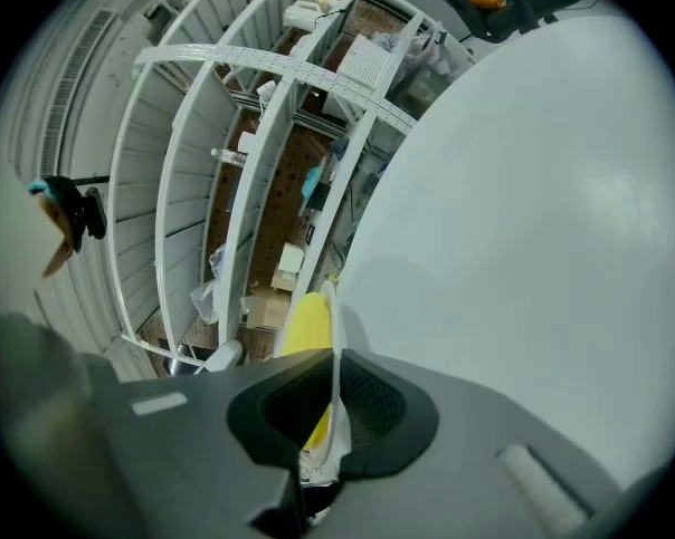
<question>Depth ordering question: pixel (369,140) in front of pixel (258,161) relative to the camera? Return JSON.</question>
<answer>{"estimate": false}</answer>
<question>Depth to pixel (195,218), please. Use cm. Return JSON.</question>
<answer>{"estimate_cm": 96.3}</answer>
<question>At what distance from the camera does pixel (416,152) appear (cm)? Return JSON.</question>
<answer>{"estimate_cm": 15.7}</answer>
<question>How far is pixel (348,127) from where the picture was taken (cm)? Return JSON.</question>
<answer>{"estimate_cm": 104.9}</answer>
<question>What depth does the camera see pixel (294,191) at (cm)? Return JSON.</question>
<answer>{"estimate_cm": 126.0}</answer>
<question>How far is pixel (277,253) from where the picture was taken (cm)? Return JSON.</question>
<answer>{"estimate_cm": 144.6}</answer>
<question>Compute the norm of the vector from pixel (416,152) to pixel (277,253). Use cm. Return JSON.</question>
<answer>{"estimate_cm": 142.9}</answer>
